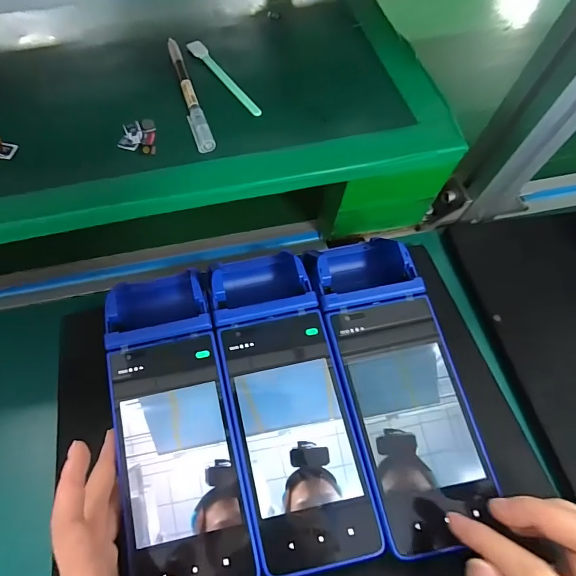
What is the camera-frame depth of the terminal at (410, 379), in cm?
28.0
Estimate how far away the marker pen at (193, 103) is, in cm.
31.3
